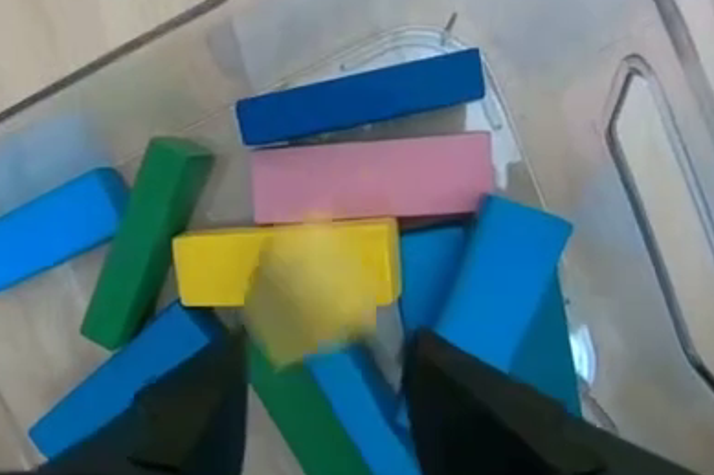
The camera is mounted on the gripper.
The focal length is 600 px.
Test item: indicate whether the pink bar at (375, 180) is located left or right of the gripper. Right
